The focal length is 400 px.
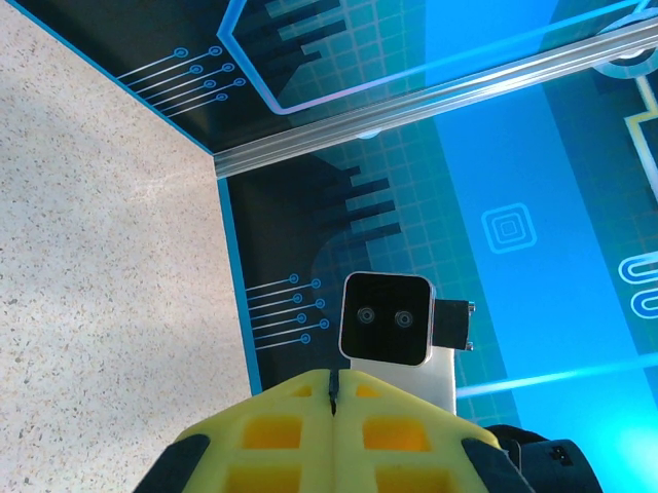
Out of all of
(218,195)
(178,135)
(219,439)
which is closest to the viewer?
(219,439)

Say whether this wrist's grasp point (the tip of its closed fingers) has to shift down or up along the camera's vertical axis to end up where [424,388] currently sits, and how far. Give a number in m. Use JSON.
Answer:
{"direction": "down", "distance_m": 0.032}

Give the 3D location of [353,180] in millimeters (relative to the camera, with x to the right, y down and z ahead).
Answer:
(45, -122, 745)

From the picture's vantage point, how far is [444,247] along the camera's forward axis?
0.688 m

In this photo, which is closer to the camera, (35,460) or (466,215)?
(35,460)

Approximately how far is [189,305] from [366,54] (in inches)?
17.52

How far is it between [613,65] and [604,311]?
16.20 inches

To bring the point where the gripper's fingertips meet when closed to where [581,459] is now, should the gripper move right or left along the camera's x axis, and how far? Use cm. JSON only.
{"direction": "right", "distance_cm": 13.0}

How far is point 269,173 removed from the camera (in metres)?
0.787

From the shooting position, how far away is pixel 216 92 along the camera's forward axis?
23.78 inches

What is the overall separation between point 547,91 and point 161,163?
647 millimetres

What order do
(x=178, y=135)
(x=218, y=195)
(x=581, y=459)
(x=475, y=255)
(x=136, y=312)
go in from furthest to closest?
(x=218, y=195), (x=475, y=255), (x=178, y=135), (x=136, y=312), (x=581, y=459)

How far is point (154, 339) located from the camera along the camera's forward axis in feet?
1.488

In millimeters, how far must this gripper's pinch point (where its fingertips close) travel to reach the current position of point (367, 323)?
98

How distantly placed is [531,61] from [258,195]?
0.541 metres

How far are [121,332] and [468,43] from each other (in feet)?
2.052

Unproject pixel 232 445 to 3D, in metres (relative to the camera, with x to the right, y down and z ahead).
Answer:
(-0.015, 0.030, 0.061)

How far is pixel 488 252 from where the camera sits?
66.8 centimetres

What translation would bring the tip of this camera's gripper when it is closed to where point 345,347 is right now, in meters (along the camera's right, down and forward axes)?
(0.007, 0.014, 0.096)

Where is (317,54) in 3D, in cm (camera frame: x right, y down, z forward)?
(-1.7, -27.6, 57.4)

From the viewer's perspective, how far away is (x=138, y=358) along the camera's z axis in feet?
1.378

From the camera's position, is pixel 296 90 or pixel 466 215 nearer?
pixel 296 90

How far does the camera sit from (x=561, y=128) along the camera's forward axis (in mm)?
672

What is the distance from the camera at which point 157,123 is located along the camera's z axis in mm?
577

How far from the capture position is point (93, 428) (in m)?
0.343

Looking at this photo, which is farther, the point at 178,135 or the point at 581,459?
the point at 178,135

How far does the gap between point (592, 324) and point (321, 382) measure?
2.212 feet
